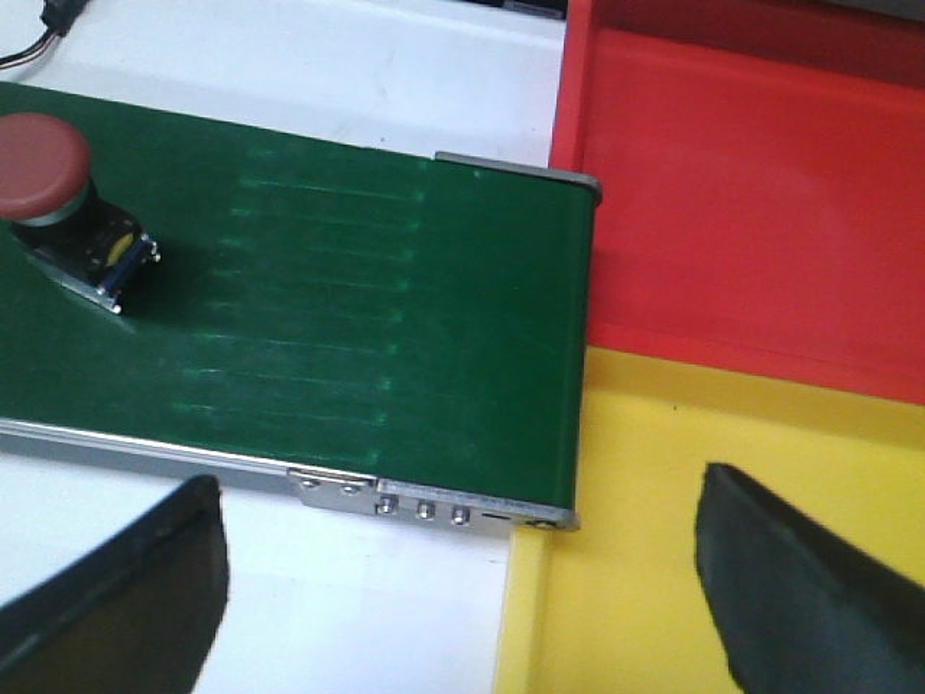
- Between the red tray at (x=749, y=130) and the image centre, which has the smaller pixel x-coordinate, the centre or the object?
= the centre
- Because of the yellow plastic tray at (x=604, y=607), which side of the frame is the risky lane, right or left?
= right
